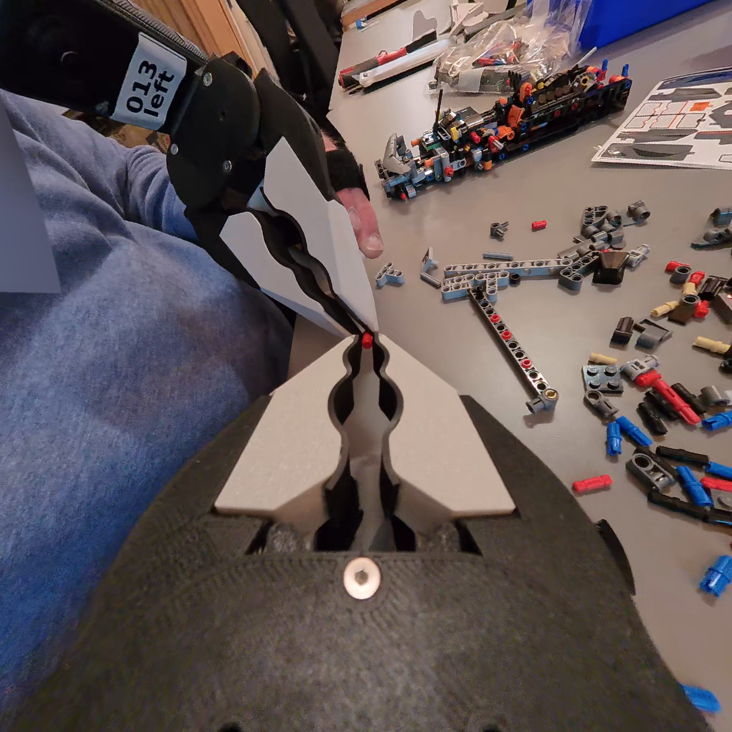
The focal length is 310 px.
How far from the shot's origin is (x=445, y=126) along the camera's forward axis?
0.332 metres

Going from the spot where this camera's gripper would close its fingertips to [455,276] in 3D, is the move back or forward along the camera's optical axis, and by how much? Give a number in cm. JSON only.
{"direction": "forward", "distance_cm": 9.4}

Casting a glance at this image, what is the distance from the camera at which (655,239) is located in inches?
8.19

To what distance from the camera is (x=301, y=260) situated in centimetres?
18.8

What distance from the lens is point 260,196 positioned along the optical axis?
0.178m

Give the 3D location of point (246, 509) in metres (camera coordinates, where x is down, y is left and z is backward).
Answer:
(0.030, 0.025, -0.063)

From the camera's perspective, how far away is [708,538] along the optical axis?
121 millimetres

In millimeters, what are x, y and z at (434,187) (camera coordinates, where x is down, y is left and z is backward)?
(-197, -75, -338)

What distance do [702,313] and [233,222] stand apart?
260 mm

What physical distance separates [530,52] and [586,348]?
48.3 centimetres

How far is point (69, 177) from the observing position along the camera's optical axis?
0.219 m

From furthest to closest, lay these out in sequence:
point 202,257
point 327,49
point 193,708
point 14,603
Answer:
point 327,49
point 202,257
point 14,603
point 193,708

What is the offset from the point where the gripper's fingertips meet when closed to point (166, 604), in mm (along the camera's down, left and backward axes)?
(51, 31, 106)

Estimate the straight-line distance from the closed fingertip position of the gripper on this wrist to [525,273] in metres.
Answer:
0.146

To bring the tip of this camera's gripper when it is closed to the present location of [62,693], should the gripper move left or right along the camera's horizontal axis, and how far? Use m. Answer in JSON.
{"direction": "left", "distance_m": 0.041}

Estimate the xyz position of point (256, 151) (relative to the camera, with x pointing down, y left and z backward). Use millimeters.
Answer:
(-108, 55, -155)

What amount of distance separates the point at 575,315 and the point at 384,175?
286 mm

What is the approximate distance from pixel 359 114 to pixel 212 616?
2.414 ft

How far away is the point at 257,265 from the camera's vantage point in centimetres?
16.7

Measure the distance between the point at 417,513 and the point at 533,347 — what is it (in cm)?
16.0

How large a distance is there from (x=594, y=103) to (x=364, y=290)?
34.8 cm

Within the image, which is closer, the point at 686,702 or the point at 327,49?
the point at 686,702

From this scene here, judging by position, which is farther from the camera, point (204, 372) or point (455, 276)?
point (455, 276)

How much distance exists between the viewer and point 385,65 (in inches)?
26.17

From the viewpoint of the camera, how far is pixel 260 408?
89 millimetres

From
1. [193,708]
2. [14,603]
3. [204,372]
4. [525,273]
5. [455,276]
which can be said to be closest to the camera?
[193,708]

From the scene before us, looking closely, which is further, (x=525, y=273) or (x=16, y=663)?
(x=525, y=273)
